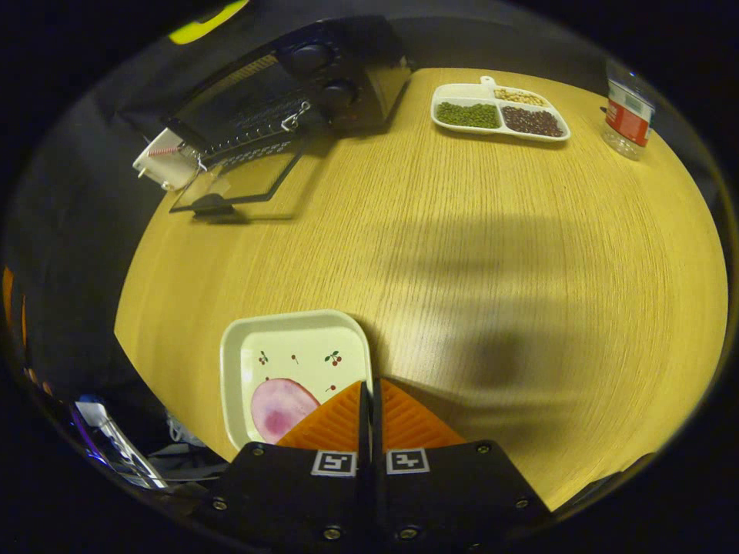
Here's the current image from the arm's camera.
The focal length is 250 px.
How far is the spot at (490, 215) from me, looking through this camera (centimetres)? around 16.5 centimetres
Camera distance of the spot at (382, 392) (centimetres)? around 12.2 centimetres
Any idea how far the spot at (423, 316) is from the spot at (382, 392) (centimetres)? around 6.2 centimetres
In this picture, how far from the camera is the spot at (216, 323) (centimetres)? around 22.4 centimetres
whats closer to the camera the spot at (423, 316) or the spot at (413, 201) the spot at (423, 316)
depth of the spot at (319, 245)
(Unit: centimetres) around 21.0 centimetres
Distance of the spot at (241, 328) from the lens (centimetres)? around 18.7 centimetres
What's the as-the-crow-flies distance from the spot at (319, 245) to the spot at (490, 215) (centimetres)? around 14.4 centimetres
